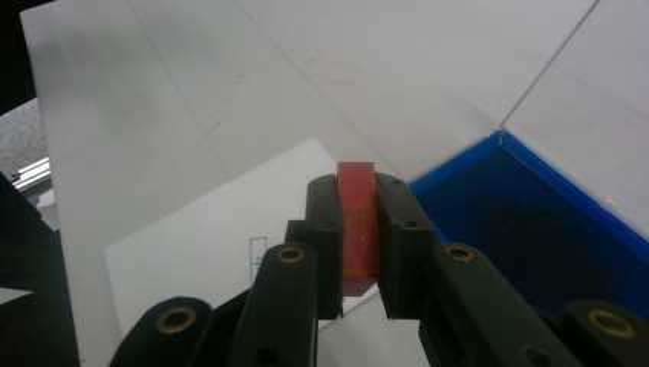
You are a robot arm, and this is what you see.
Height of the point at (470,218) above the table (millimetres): 16
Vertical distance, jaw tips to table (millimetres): 79
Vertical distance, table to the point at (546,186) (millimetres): 16
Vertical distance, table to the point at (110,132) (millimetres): 0
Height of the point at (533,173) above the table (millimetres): 16
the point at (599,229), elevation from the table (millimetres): 16
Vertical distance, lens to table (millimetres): 177
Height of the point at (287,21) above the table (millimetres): 0
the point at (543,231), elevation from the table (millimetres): 16
